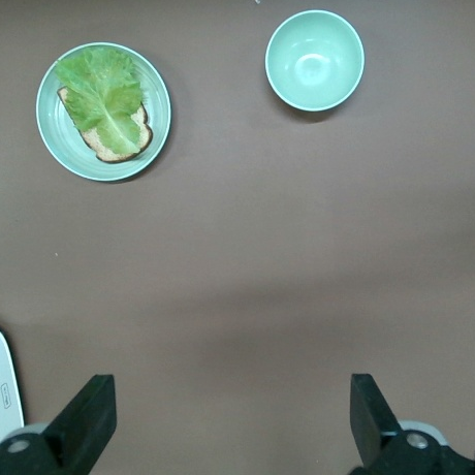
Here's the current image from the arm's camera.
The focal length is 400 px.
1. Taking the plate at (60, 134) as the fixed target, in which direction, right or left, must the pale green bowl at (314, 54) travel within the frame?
left
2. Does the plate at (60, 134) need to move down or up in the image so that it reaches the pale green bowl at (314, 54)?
up
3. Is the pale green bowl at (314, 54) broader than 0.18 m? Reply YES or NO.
NO
